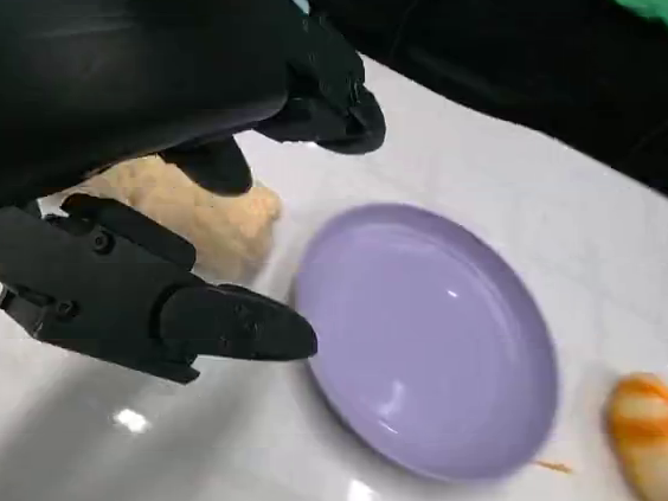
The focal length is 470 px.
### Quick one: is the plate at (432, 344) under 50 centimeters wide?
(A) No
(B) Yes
B

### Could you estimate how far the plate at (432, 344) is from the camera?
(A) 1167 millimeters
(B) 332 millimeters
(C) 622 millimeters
B

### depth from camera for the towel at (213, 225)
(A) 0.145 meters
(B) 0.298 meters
B

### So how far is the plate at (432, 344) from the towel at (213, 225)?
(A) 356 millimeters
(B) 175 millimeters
B

